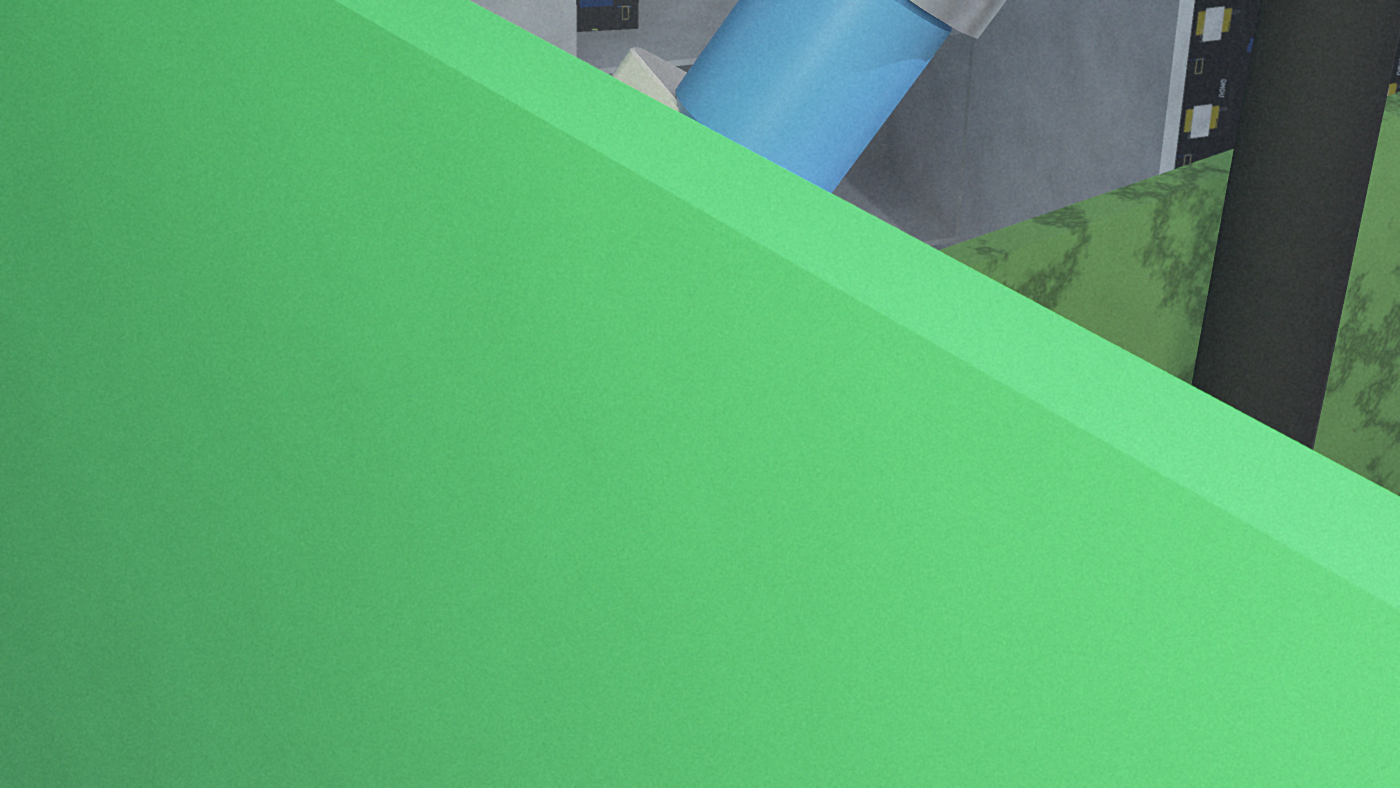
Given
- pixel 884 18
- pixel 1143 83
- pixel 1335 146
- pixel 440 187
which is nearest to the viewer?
pixel 440 187

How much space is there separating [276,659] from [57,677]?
6.39 inches

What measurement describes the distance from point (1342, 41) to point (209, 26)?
22.21 inches

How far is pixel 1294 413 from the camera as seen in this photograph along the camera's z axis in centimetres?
102.0

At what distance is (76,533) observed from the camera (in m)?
0.653

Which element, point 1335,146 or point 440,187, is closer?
point 440,187

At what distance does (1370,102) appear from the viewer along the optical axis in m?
0.960

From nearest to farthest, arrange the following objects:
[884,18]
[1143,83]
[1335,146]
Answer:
[884,18]
[1335,146]
[1143,83]

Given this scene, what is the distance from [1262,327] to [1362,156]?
8.0 centimetres

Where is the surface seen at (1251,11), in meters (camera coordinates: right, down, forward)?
(0.815, -0.565, 3.671)

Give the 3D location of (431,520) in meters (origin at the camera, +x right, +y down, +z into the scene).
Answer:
(-0.052, 0.025, 0.481)

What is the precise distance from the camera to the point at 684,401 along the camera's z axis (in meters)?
0.395

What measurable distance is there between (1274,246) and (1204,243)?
8.45 inches

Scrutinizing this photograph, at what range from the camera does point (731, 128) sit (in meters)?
0.679

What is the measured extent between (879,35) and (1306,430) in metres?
0.429

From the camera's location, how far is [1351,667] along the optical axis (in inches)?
11.58

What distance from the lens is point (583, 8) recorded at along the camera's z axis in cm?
250.2

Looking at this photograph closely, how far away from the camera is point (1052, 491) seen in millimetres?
329

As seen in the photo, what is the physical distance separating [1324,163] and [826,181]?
1.133 feet

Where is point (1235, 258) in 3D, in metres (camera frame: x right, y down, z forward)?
(0.216, -0.055, 1.000)

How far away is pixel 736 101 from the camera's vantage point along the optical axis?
67.8 centimetres

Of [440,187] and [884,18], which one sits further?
[884,18]
